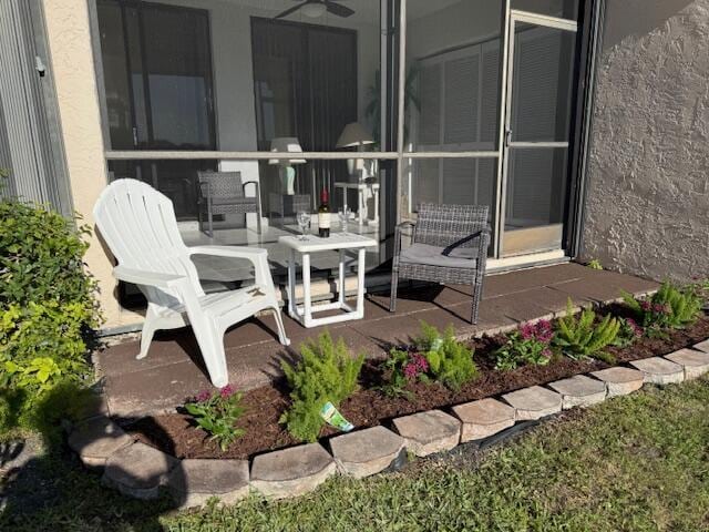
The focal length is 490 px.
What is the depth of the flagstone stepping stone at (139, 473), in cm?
172.7
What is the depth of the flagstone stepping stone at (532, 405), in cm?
221.1
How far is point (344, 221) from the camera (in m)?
4.029
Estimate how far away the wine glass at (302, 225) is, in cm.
324.0
